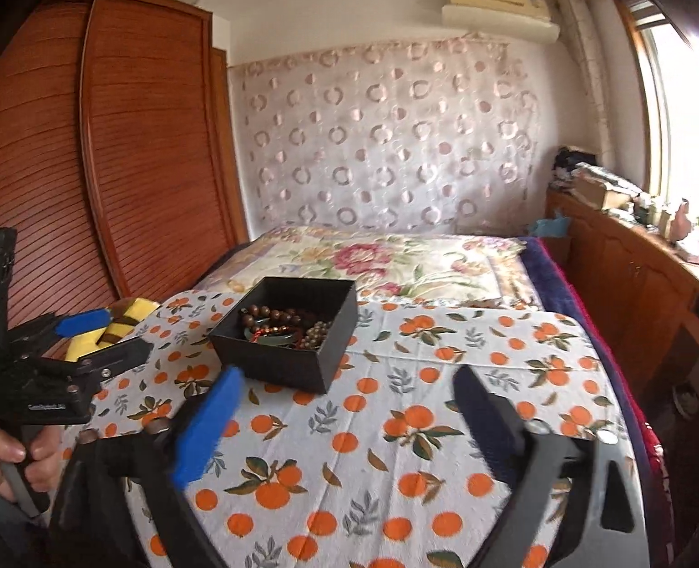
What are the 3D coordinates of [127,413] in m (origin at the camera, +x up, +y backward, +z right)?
(-0.148, -0.222, -0.257)

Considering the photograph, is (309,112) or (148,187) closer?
(148,187)

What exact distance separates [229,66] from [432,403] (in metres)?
2.706

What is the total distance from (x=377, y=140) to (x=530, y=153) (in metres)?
1.151

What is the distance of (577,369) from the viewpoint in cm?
22.3

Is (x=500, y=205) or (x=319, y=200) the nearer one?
(x=500, y=205)

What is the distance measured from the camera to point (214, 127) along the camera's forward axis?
1.112 meters

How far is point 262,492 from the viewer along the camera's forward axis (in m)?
0.164

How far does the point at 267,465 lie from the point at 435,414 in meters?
0.150

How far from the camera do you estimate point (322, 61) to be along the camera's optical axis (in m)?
1.608

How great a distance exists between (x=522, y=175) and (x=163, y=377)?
2243 mm

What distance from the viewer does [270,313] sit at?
323mm

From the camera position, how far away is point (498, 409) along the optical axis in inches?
2.95

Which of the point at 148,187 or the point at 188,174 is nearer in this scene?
the point at 148,187

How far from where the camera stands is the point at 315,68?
64.72 inches

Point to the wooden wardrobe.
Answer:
[98,168]

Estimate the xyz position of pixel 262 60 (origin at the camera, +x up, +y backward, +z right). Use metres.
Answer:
(1.827, -1.656, -0.699)

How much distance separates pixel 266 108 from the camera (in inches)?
73.31
